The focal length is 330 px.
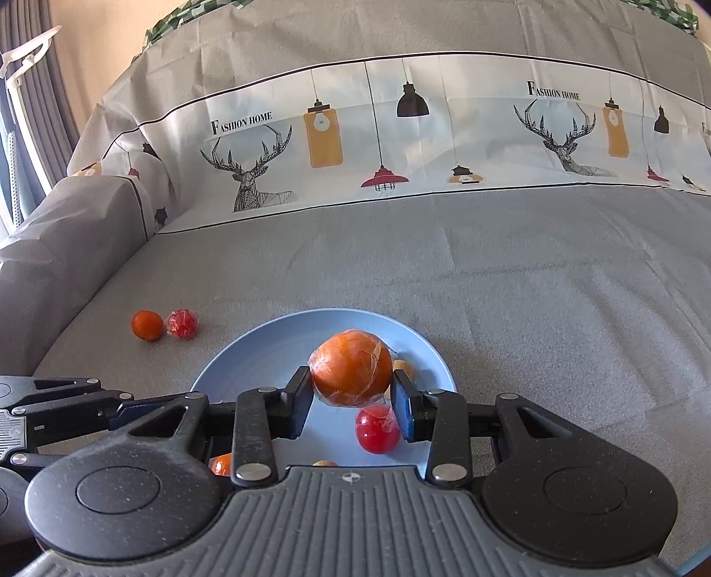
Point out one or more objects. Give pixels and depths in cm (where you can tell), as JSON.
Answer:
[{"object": "plastic-wrapped orange", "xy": [351, 365], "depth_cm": 13.2}, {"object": "padded armrest", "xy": [58, 239]}]

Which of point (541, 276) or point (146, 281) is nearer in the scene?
point (541, 276)

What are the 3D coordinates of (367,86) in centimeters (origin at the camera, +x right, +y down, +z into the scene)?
(2.6, -37.4, 50.2)

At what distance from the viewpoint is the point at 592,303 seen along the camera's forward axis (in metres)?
0.263

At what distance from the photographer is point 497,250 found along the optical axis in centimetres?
35.1

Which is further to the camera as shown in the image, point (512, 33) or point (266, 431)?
point (512, 33)

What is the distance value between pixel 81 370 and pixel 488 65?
78.0 cm

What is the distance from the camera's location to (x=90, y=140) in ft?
1.735

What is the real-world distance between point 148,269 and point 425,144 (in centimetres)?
50.7

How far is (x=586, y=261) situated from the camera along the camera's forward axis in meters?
0.308

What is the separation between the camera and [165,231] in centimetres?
55.1

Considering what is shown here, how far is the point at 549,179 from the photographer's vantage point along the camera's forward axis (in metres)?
0.465

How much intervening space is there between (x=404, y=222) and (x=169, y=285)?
330mm

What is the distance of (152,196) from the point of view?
54.8 centimetres

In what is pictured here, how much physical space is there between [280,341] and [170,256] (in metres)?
0.314

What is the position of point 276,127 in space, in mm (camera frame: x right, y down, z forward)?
(-142, -319, 551)

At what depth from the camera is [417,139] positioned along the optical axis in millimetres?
534

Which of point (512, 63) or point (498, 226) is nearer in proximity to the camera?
point (498, 226)
